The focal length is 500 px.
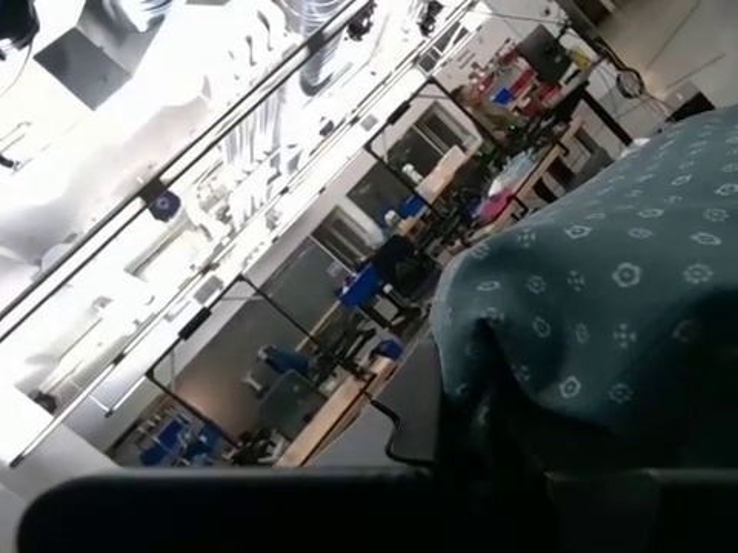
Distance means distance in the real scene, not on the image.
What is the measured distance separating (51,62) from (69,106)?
0.306m

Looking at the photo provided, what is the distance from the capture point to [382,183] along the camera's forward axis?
4.136m

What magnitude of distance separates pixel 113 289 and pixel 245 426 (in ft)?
4.623

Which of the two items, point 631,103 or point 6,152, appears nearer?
point 6,152

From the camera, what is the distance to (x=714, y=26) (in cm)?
404.1

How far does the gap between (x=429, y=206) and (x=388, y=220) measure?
398 mm

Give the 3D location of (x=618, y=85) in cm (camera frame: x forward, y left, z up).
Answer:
(389.2, -205.5, 157.7)

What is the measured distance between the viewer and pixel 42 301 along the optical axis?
2.783 metres

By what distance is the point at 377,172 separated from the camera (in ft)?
13.606

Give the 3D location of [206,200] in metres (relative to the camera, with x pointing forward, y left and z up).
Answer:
(4.001, 1.238, 0.587)

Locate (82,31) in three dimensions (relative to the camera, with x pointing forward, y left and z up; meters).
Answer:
(2.306, 1.240, 1.069)

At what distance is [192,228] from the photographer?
4075 mm

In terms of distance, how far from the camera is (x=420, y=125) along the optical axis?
409.1 cm

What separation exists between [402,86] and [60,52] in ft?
8.551

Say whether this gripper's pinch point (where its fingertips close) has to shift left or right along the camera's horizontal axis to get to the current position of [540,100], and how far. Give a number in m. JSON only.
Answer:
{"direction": "right", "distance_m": 1.278}

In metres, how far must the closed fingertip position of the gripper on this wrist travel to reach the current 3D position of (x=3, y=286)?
3.460

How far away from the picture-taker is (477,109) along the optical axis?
12.203 feet

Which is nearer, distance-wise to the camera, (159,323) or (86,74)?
(86,74)

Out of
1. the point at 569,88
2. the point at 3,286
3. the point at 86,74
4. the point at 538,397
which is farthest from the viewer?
the point at 569,88

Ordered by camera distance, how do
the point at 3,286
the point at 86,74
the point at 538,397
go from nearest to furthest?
the point at 538,397
the point at 86,74
the point at 3,286

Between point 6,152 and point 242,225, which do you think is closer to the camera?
point 6,152

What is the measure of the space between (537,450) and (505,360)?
23mm

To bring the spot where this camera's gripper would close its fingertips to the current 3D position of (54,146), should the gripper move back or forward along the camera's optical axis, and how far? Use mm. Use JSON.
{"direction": "forward", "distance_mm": 2518}

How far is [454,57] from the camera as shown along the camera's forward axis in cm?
416.5

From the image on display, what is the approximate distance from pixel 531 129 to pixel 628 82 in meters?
1.029

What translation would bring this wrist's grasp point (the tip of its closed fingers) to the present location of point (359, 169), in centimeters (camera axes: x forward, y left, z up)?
(405.1, 9.2, 90.2)

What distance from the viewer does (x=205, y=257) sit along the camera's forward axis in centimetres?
408.5
